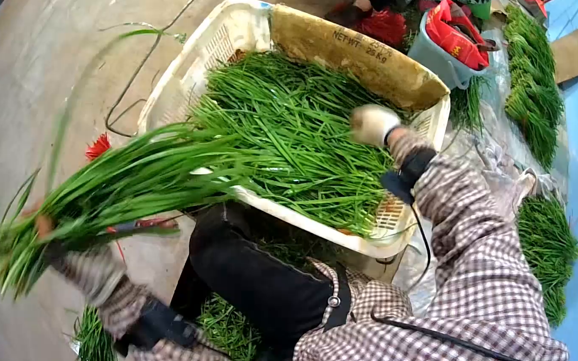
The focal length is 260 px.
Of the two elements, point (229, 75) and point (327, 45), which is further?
point (229, 75)

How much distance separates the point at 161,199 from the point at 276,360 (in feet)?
1.16

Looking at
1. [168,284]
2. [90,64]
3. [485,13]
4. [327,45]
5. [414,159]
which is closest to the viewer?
[414,159]

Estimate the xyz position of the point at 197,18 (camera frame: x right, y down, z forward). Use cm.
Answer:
(-46.6, -76.6, 102.1)

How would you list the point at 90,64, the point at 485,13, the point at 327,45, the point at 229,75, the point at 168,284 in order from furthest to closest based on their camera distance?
1. the point at 90,64
2. the point at 485,13
3. the point at 229,75
4. the point at 327,45
5. the point at 168,284

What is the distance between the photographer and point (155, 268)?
55.0 centimetres

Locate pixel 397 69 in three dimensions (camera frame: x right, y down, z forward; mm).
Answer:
(266, -278, 563)

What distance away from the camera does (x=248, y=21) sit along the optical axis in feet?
2.25

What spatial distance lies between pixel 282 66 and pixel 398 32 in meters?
0.59

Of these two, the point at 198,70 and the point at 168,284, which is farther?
the point at 198,70

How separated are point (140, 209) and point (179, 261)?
0.35 meters

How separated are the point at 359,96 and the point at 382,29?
476 millimetres

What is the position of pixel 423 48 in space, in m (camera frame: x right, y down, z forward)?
(0.463, -0.463, 0.731)

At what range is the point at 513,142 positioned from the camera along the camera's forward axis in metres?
0.91

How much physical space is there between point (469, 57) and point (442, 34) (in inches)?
5.07

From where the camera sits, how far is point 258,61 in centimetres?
77.2

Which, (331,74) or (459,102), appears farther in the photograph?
(459,102)

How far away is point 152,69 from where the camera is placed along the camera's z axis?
92.8cm

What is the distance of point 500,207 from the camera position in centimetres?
87.8

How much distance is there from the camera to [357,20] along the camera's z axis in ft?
3.09

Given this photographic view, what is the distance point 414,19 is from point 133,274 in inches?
58.42

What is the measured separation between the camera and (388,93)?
26.96 inches

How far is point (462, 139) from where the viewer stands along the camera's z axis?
91.7 cm
